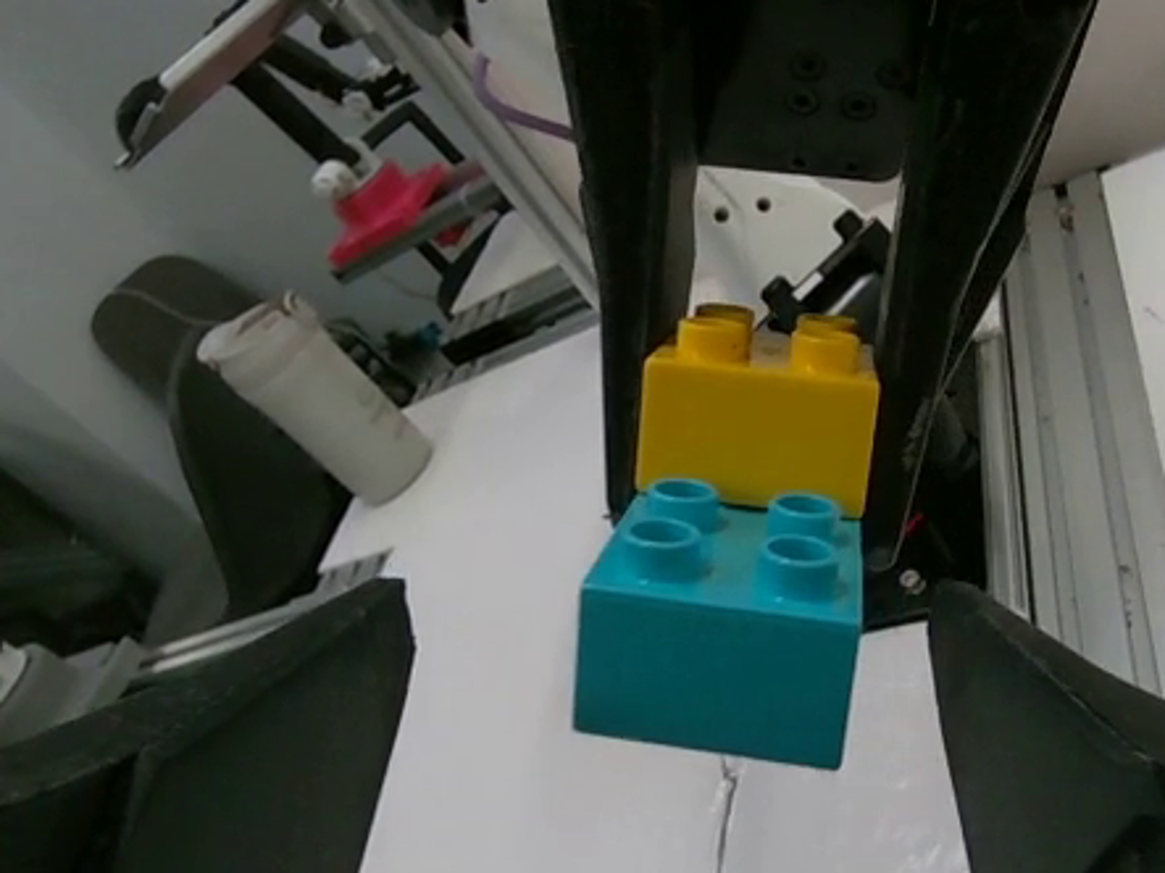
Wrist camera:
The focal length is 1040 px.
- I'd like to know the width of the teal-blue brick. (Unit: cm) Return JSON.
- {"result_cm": 3.0}
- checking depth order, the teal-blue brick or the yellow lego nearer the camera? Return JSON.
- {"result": "teal-blue brick"}
